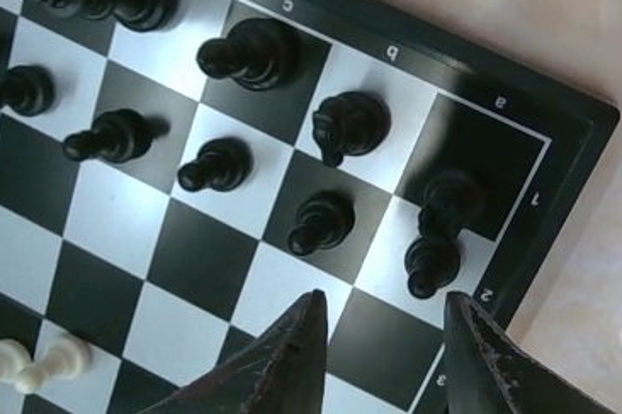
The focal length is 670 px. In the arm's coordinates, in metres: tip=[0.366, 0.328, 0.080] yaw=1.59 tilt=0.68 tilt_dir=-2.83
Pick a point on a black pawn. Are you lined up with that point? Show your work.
Black pawn: at (432, 262)
Where the gripper would land if it went straight down: (419, 257)
Error right in the image ≈ 0.004 m
Error up in the image ≈ -0.001 m
Image right, in the arm's axes = (cos(yaw), sin(yaw)) = (cos(1.59), sin(1.59)) = (-0.019, 1.000)
Image up, in the arm's axes = (-sin(yaw), cos(yaw)) = (-1.000, -0.019)
Move = error right × image right + error up × image up = 0.004 × (-0.019, 1.000) + (-0.001) × (-1.000, -0.019) = (0.001, 0.004) m
Goal = tip + move = (0.366, 0.328) + (0.001, 0.004) = (0.367, 0.332) m
Length of the move = √(0.001² + 0.004²) = 0.004 m
Lined up (within 0.02 m)? 0.004 < 0.02, so yes
